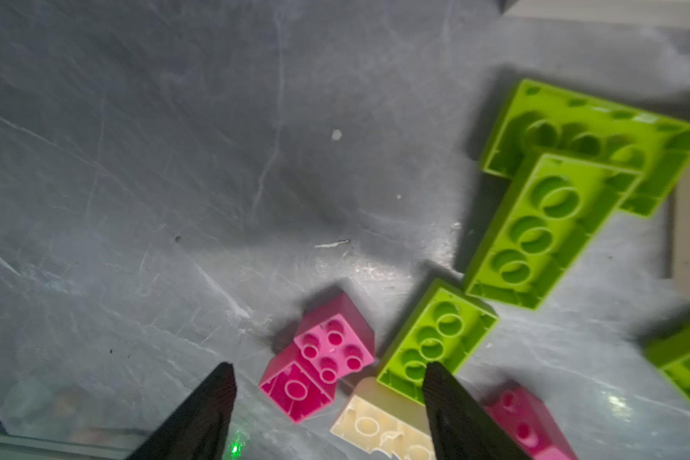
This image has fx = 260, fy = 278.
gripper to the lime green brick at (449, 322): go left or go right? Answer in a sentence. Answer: The side of the gripper that the lime green brick at (449, 322) is on is the right.
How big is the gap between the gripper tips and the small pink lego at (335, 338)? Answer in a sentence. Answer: The small pink lego at (335, 338) is located 0.039 metres from the end effector's fingertips.
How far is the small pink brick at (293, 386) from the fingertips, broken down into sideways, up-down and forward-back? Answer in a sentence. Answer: Getting the fingertips onto the small pink brick at (293, 386) requires moving 0.022 metres to the left, 0.055 metres down and 0.035 metres forward.
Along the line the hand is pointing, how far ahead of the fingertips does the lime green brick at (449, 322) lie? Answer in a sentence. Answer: The remaining forward travel before the fingers are even with the lime green brick at (449, 322) is 0.034 metres.
